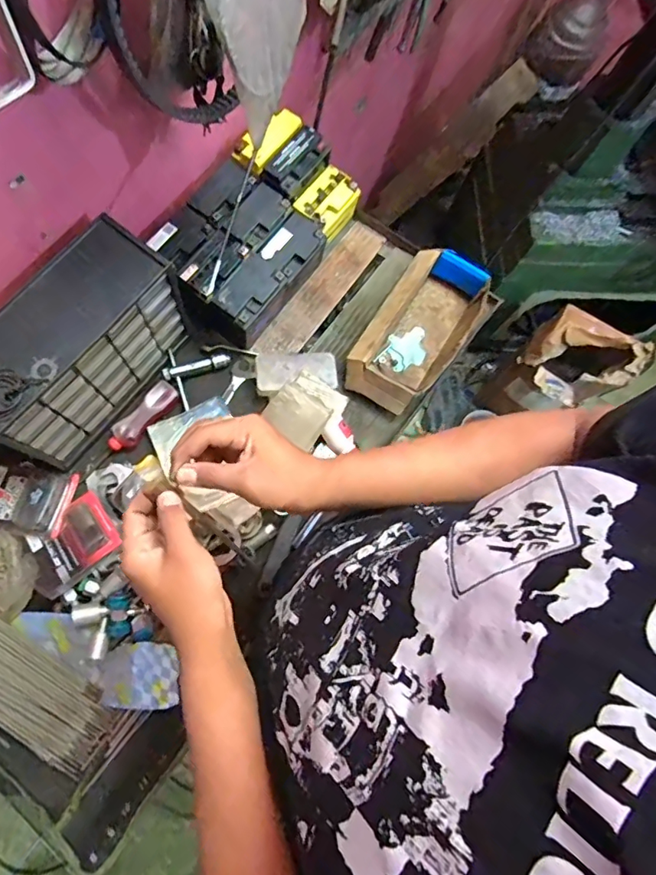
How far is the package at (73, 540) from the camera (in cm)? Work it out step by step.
Edges: (35, 588), (116, 523)
Physical size ≈ 14.9 cm
Size in pixels = √((116 - 35)² + (588 - 523)²) = 104 px
Focal length ≈ 480 px
Distance from the camera = focal length · physical size / size in pixels = 480 · 14.9 / 104 = 68.8 cm
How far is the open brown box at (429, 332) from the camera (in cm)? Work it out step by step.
Edges: (467, 261), (370, 401)
Physical size ≈ 28.0 cm
Size in pixels = √((467 - 370)² + (401 - 261)²) = 170 px
Distance from the camera = focal length · physical size / size in pixels = 480 · 28.0 / 170 = 79.1 cm
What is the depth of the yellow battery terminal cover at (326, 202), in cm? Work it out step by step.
Edges: (349, 175), (308, 217)
Physical size ≈ 10.1 cm
Size in pixels = √((349 - 308)² + (217 - 175)²) = 59 px
Distance from the camera = focal length · physical size / size in pixels = 480 · 10.1 / 59 = 82.2 cm
